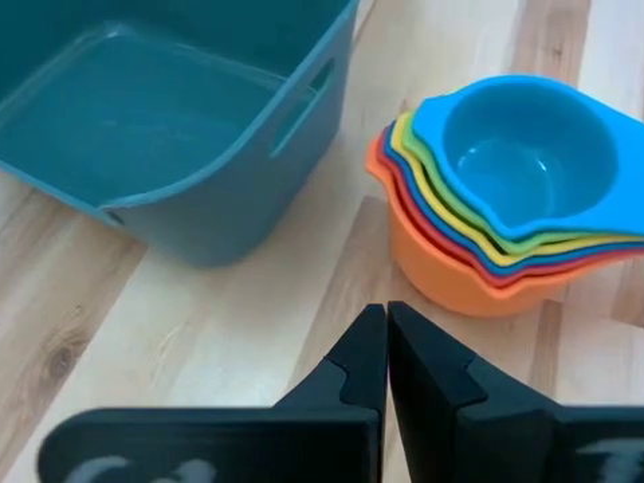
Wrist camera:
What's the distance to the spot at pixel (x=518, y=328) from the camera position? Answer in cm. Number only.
18.4
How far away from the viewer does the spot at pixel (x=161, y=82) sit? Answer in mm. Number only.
261
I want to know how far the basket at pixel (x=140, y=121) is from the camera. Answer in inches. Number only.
9.9
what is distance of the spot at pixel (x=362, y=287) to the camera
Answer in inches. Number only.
7.8
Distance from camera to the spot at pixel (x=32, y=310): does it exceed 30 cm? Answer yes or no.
no
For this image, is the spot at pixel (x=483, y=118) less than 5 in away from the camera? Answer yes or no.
no
